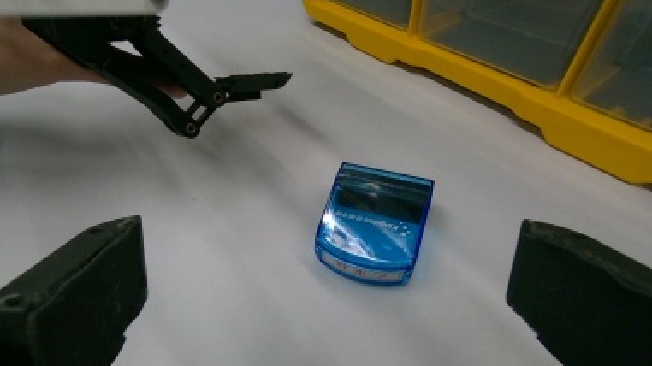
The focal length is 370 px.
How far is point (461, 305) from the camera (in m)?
0.17
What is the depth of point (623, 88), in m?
0.20
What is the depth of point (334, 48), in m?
0.35
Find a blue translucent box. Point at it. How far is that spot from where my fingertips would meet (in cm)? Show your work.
Where the fingertips would meet: at (318, 221), depth ≈ 11.2 cm
Blue translucent box: at (370, 228), depth ≈ 17.5 cm
Ahead = object depth - fingertip depth = 17.5 - 11.2 = 6.3 cm
Right of the fingertips ≈ 3.0 cm
Down from the fingertips ≈ 0.7 cm
Total distance = sqrt(ahead^2 + right^2 + down^2) = sqrt(6.3^2 + 3.0^2 + 0.7^2) = 7.0 cm
